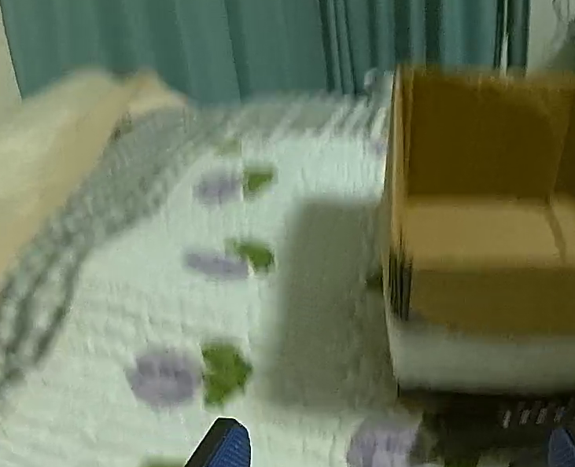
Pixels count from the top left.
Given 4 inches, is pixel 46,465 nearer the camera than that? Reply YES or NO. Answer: NO.
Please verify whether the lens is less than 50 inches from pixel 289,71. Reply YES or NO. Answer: NO.
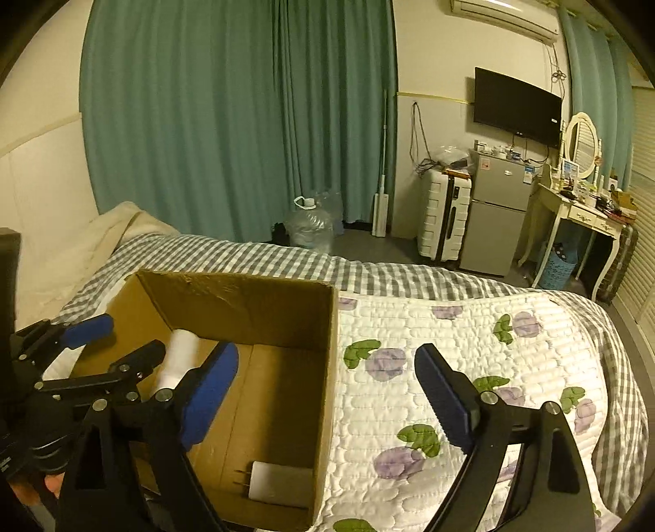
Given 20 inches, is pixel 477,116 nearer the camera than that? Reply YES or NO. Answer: NO.
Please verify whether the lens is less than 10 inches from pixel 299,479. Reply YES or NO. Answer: YES.
